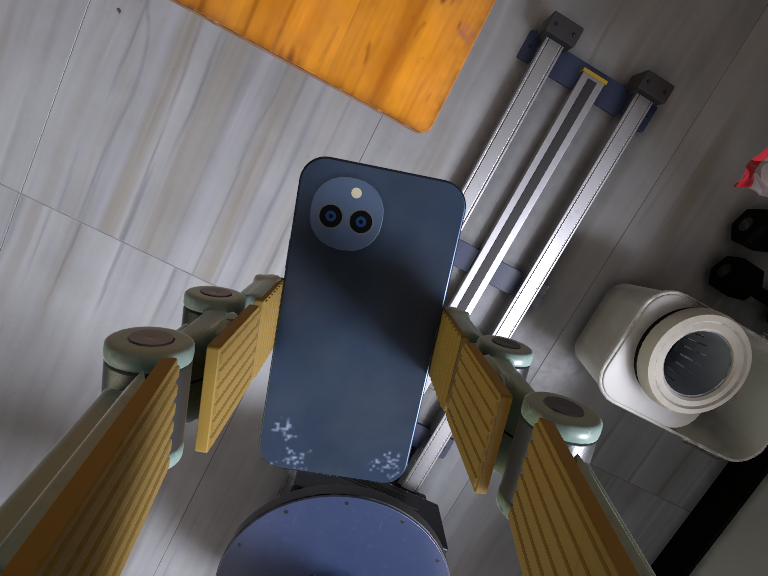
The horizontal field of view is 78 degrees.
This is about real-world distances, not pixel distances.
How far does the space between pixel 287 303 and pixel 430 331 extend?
6.6cm

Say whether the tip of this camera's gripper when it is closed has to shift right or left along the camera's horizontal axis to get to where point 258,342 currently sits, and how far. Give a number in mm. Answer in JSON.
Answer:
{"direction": "left", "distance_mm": 36}

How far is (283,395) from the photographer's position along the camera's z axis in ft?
0.722

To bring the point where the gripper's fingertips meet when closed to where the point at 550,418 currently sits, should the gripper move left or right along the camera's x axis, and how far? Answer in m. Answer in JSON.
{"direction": "right", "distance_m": 0.054}

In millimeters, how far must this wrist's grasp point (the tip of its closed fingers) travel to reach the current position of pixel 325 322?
22

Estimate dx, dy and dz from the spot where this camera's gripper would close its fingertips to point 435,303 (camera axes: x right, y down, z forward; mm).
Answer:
(34, -16, 15)

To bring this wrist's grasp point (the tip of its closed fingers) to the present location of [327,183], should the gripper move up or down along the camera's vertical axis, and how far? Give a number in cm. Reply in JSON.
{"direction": "up", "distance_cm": 6.6}

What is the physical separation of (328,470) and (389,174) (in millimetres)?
143

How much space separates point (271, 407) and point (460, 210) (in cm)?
12.5

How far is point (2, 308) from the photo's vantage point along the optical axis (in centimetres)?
107.4

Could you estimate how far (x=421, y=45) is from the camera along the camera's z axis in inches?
14.11

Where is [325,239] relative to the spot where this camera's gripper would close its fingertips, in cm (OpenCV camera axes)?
(-1.4, -4.3, 0.5)

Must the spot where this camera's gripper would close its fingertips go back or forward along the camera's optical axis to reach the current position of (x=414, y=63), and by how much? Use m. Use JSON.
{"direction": "forward", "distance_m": 0.163}

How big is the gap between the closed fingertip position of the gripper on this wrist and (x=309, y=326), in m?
0.027

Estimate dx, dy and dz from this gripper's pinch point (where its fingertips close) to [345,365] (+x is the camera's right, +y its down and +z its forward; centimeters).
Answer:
(-0.7, 1.3, 2.0)

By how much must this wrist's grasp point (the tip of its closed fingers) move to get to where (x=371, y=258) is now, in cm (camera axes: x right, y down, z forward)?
(0.6, -3.6, 0.9)

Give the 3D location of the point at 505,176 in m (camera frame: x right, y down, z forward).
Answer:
(0.270, -0.248, 1.055)

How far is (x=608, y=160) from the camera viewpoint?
101.8 cm

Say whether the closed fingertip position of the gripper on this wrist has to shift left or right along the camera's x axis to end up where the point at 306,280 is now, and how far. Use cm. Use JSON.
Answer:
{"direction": "left", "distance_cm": 2.3}

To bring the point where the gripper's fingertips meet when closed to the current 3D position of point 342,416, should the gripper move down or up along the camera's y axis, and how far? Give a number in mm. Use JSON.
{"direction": "down", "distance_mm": 38}
